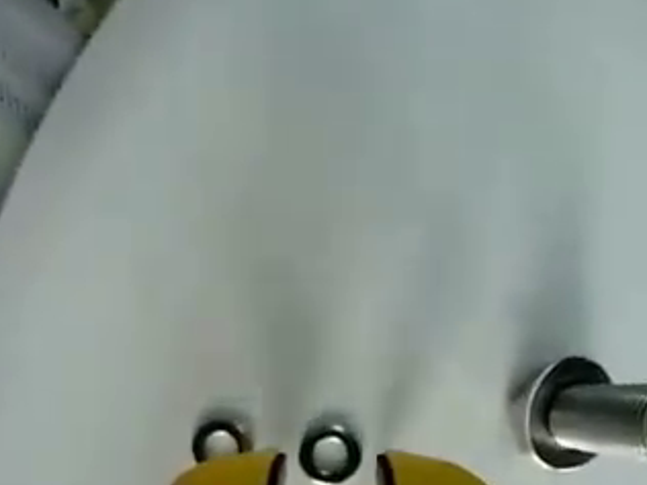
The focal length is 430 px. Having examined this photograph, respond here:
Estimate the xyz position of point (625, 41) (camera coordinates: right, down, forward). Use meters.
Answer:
(0.170, -0.115, 0.182)

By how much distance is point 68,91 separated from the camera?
0.167m

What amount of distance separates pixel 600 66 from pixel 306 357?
7.75 inches

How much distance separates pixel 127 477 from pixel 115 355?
43mm

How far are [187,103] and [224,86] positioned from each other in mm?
16

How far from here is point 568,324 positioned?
0.446 feet

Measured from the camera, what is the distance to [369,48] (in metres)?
0.171

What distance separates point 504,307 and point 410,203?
1.91 inches

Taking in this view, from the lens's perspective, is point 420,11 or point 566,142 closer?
point 566,142

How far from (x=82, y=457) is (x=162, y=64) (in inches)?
6.31

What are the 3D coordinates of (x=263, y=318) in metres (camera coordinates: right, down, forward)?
(-0.019, 0.024, 0.137)

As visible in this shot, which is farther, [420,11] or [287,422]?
[420,11]

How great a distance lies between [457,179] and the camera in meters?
0.152

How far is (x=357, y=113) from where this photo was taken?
0.160 meters

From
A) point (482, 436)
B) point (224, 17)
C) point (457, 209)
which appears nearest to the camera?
point (482, 436)

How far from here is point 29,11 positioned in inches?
5.83

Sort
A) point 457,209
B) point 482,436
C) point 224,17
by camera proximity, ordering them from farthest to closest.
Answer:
point 224,17
point 457,209
point 482,436

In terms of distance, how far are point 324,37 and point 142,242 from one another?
113mm

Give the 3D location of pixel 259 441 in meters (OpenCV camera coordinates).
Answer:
(-0.020, 0.062, 0.125)

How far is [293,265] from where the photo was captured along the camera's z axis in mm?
142

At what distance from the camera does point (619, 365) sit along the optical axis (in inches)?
5.16

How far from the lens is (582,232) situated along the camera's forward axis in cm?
14.7

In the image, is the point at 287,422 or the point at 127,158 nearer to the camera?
the point at 287,422
